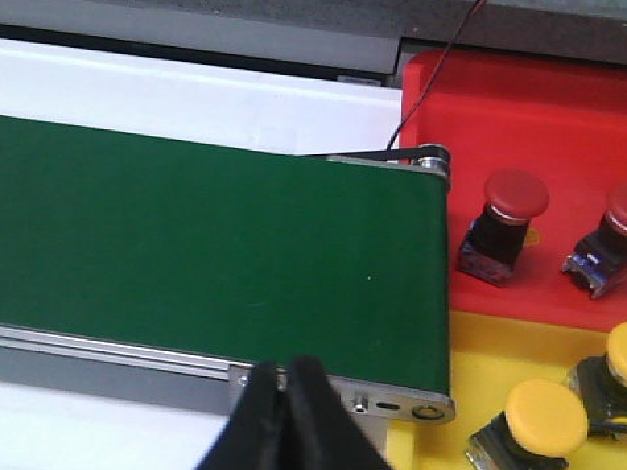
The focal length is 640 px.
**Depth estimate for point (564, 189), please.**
50.1 centimetres.

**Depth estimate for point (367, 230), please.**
37.9 centimetres.

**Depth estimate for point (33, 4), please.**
56.9 centimetres.

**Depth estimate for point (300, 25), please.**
53.0 centimetres.

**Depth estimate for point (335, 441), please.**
8.5 centimetres.

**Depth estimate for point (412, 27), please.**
51.2 centimetres.

